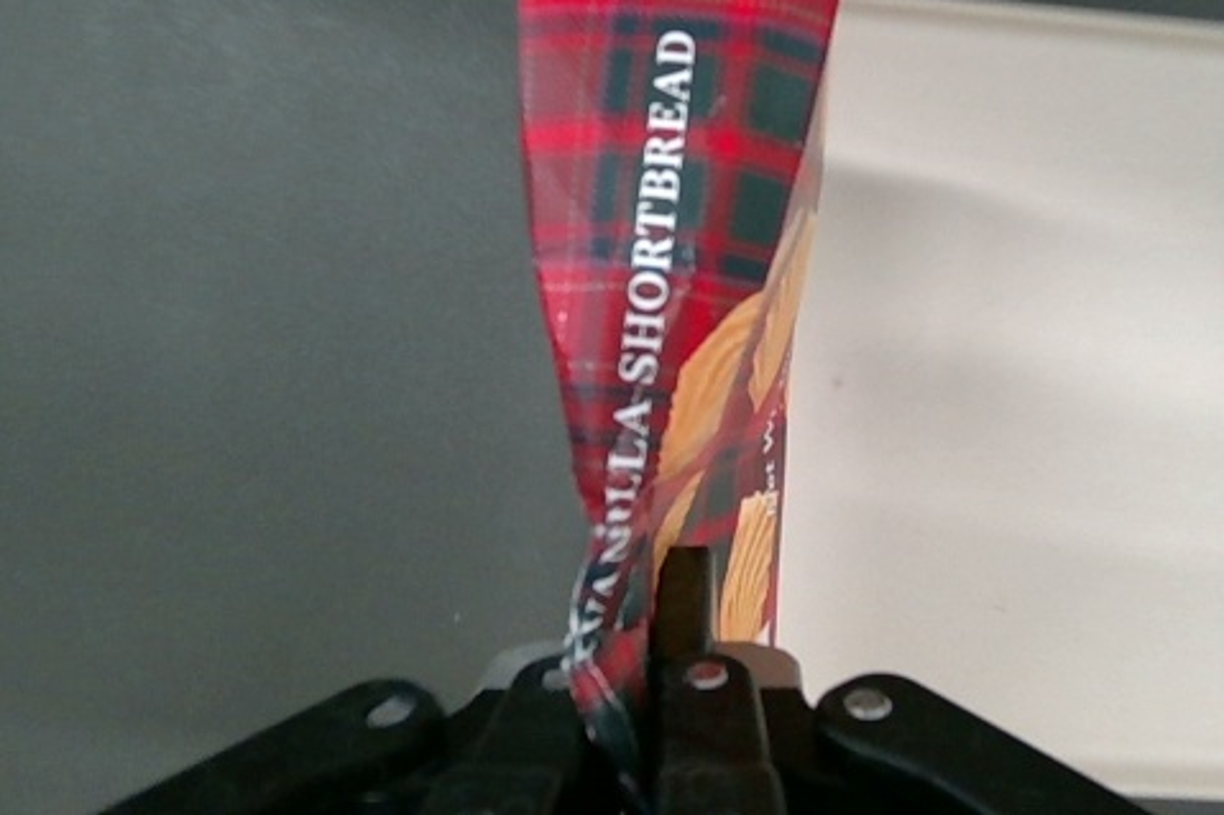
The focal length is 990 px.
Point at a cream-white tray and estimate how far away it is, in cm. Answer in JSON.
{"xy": [1176, 415], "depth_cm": 34.3}
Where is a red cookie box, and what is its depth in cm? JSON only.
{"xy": [680, 236], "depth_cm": 11.5}
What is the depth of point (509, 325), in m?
0.33
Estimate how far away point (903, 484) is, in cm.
34.0
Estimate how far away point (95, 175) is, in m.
0.32
